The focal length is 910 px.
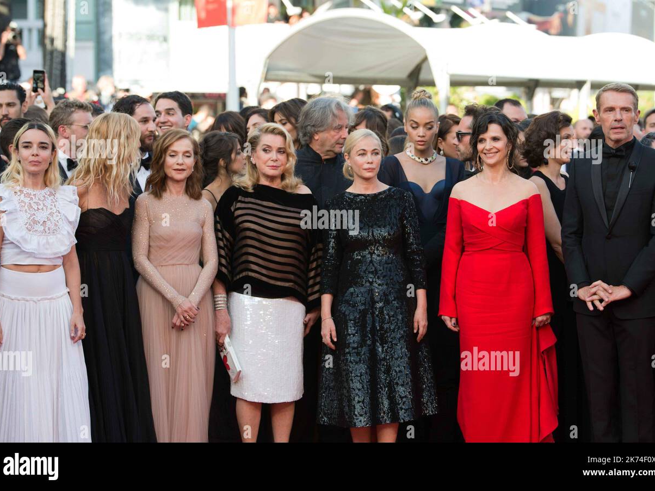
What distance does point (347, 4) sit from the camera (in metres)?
21.5

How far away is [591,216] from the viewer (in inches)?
226

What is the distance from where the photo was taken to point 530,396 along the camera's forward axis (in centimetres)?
592

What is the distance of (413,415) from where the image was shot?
578 centimetres

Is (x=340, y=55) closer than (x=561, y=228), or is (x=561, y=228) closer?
(x=561, y=228)

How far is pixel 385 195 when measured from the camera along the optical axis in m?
5.89

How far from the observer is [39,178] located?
5.62 m

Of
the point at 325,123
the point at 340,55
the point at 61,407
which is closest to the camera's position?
the point at 61,407

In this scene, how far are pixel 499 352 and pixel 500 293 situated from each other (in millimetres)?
380

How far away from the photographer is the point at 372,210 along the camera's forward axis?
5.85 m

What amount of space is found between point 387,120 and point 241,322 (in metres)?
2.87

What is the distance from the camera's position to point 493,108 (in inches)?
280

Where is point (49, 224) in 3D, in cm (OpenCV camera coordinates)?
(-168, -13, 552)

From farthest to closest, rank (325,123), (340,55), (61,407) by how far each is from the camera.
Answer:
(340,55) > (325,123) > (61,407)

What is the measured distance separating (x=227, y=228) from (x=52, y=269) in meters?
1.17

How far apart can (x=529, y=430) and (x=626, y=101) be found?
2.19 meters

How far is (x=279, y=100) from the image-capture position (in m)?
16.6

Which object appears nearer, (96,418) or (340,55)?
(96,418)

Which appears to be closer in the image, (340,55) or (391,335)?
(391,335)

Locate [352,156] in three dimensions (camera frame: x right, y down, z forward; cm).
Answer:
(16, -58, 590)

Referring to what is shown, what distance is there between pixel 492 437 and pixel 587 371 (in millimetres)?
748

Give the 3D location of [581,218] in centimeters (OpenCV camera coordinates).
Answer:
(163, -17, 584)
